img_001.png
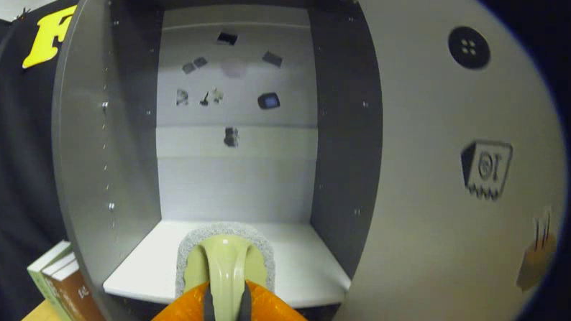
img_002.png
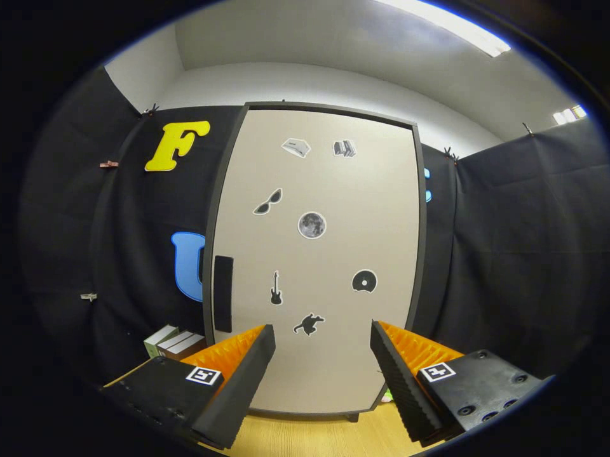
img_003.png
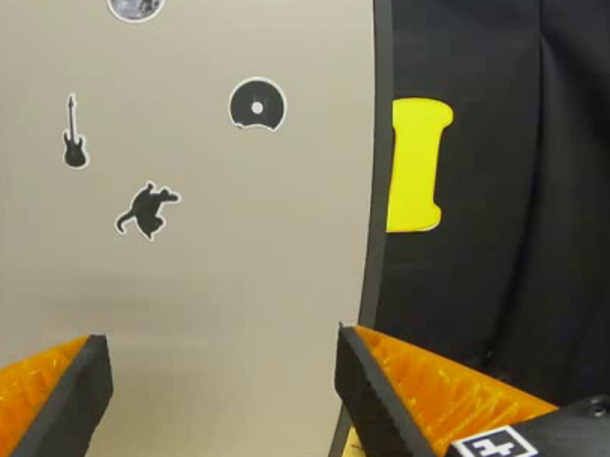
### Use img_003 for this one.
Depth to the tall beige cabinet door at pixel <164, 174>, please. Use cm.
about 35.9 centimetres

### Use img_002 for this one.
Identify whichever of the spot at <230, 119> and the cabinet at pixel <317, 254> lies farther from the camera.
the spot at <230, 119>

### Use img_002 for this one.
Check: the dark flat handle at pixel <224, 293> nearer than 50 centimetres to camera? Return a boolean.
true

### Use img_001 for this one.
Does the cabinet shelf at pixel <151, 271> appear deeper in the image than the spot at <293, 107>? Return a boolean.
false

